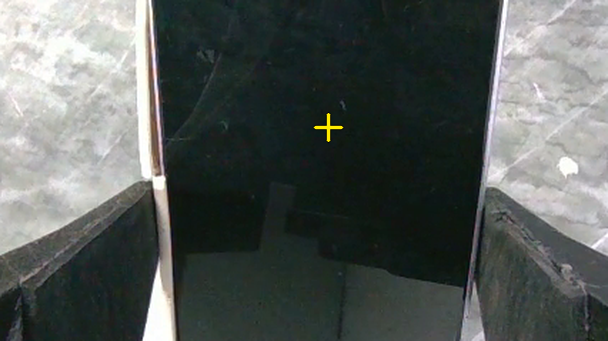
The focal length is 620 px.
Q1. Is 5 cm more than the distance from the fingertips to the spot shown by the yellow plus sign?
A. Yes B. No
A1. A. Yes

